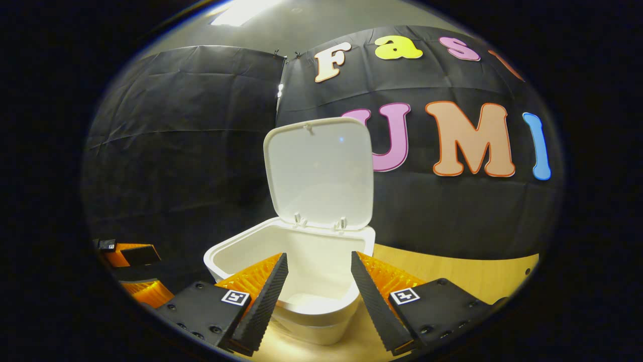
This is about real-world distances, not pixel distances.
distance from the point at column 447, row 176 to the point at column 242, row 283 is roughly 66.9cm
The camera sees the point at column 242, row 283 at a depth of 8.8cm.
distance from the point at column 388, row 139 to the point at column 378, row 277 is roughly 62.3cm
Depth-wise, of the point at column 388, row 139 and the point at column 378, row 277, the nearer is the point at column 378, row 277.
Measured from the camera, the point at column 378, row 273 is 10.2cm away.
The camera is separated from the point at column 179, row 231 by 76.5cm.
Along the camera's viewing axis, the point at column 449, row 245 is 48.5cm out.
